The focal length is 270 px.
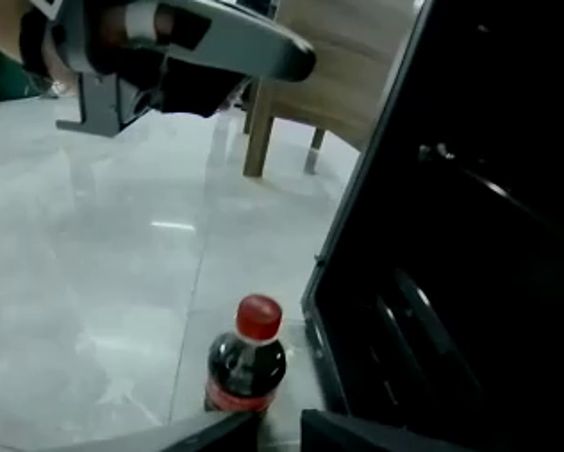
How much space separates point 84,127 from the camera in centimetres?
16.1

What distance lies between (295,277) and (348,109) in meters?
0.633

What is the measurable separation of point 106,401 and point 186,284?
0.676ft

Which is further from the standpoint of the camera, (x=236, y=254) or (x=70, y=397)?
(x=236, y=254)

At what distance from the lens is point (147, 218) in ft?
1.773

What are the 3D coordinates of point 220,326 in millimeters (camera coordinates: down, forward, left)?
(132, 340, 84)

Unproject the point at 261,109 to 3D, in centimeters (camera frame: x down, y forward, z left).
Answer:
(-35.6, 81.6, 6.2)

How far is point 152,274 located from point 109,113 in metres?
0.301

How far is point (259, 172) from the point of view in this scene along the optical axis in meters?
0.924

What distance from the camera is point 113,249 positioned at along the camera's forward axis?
1.411 feet

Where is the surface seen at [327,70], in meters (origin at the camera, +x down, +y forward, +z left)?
(-0.471, 0.778, -0.133)

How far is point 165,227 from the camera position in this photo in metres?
0.526

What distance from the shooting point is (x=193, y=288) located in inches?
15.50

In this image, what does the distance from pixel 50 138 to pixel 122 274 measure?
3.202 feet

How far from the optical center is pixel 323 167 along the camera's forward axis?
1.246 meters

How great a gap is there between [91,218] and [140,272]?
0.702ft

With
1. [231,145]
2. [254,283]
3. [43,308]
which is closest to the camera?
[43,308]

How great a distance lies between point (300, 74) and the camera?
0.140 metres

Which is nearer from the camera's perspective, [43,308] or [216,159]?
[43,308]

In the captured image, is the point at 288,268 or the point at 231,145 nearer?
the point at 288,268

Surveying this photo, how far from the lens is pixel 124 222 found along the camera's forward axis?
20.10 inches

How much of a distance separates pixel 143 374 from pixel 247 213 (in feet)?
1.501

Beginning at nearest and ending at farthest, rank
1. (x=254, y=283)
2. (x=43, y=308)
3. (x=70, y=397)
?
(x=70, y=397)
(x=43, y=308)
(x=254, y=283)
